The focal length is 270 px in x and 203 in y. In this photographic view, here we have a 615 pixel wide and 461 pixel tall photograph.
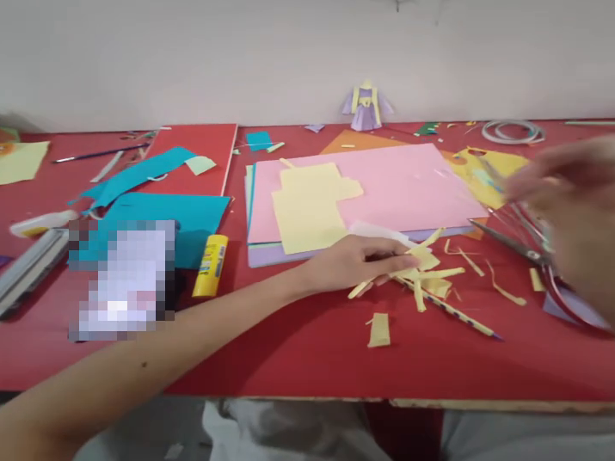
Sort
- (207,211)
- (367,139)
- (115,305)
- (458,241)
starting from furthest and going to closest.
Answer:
(367,139), (207,211), (458,241), (115,305)

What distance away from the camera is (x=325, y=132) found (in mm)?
502

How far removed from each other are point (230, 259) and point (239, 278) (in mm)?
36

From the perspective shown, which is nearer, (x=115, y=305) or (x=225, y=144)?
(x=115, y=305)

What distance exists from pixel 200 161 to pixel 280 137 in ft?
0.528

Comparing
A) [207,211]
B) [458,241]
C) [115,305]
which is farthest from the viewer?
[207,211]

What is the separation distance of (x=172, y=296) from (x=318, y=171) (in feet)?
0.977

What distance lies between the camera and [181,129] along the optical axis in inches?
20.95

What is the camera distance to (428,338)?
0.931 ft

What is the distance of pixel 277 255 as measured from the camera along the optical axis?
35.4 cm

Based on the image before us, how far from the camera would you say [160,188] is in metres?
0.433

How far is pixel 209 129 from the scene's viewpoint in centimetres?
52.8

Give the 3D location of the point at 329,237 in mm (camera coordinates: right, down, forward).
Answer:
(29, 11, 357)

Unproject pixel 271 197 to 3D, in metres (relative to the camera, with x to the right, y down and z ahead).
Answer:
(-0.055, -0.068, 0.410)

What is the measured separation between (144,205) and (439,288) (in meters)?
0.425

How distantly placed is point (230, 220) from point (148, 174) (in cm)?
19.2

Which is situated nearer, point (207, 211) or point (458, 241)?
point (458, 241)

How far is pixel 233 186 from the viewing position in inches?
17.21

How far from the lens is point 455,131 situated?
476mm

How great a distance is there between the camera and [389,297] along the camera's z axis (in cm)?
31.1

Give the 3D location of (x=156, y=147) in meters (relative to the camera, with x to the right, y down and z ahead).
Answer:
(-0.279, -0.205, 0.494)

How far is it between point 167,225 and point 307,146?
288 millimetres
